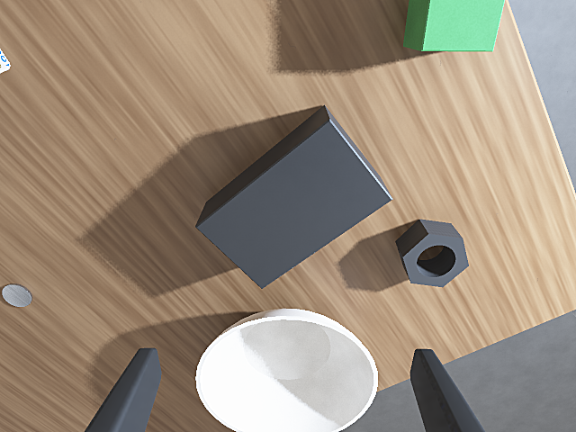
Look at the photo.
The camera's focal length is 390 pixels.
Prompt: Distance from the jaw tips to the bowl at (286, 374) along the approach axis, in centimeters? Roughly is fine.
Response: It's 15 cm.

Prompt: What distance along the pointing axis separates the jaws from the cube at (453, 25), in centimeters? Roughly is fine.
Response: About 12 cm.

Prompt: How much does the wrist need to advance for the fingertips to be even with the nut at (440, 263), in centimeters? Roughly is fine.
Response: 14 cm in the pointing direction.

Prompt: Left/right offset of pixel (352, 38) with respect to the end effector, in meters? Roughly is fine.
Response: Just about 0.04 m to the right.

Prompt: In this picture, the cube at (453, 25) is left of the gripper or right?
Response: Right, no doubt.

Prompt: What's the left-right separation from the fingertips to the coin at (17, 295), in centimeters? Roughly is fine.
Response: Estimate: 20 cm to the left.

